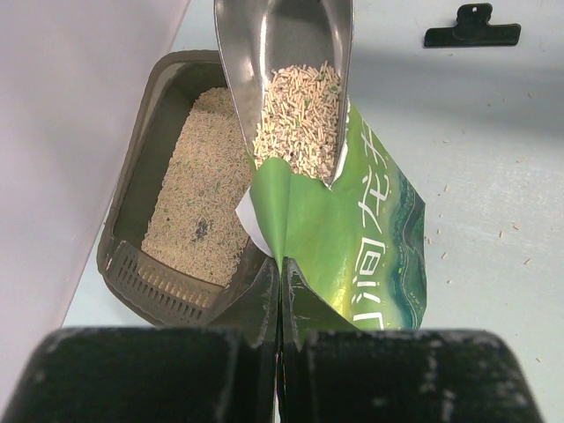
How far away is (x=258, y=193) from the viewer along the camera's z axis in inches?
6.01

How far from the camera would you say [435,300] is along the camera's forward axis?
1.235ft

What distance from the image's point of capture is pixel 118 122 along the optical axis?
578mm

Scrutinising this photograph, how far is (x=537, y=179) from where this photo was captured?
0.36 meters

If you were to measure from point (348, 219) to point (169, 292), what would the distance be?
0.949ft

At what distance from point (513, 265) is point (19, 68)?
2.070ft

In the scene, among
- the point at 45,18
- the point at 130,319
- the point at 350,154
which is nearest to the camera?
the point at 350,154

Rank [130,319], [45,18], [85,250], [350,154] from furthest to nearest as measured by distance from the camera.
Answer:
[85,250] → [130,319] → [45,18] → [350,154]

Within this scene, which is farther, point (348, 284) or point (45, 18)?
point (45, 18)

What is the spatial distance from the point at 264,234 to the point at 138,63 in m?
0.56

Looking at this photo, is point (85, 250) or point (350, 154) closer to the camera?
point (350, 154)

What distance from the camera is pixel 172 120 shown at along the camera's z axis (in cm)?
51.3

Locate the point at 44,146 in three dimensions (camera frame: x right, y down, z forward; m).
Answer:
(-0.345, -0.097, 0.488)

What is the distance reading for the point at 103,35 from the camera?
0.52 metres

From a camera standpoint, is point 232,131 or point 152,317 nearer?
point 152,317

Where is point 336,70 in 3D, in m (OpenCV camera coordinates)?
(0.028, -0.079, 0.188)

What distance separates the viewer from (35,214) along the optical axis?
1.656 ft

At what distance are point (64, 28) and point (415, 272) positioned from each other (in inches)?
21.42

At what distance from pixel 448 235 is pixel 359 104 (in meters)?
0.20

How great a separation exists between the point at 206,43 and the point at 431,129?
39.2 centimetres

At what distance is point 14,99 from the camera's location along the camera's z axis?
442 millimetres

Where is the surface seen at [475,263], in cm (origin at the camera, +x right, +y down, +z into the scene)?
(20.5, 5.4, 36.9)

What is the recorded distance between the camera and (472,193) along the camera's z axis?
1.252 feet
